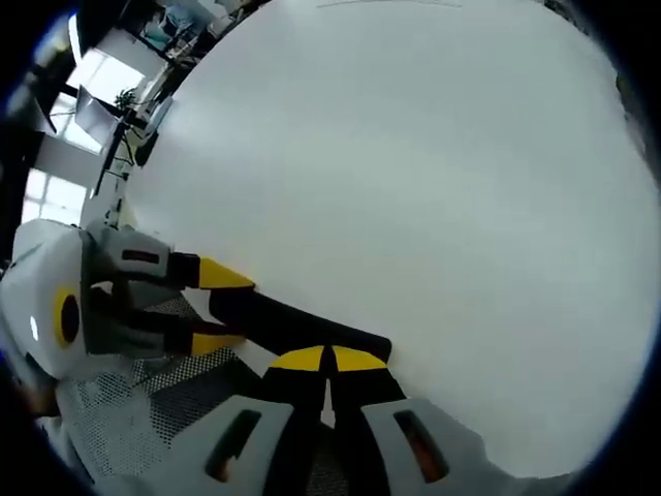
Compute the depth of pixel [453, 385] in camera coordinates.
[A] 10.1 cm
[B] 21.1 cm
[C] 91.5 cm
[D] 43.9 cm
[A]
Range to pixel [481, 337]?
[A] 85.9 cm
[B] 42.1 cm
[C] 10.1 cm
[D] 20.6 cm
[C]
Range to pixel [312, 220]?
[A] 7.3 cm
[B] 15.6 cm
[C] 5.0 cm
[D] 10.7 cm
[B]
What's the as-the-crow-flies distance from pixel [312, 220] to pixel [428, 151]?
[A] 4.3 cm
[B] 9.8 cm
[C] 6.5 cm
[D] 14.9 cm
[B]
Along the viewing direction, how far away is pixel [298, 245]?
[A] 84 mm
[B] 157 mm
[B]
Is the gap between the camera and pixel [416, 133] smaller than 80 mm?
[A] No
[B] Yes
[A]
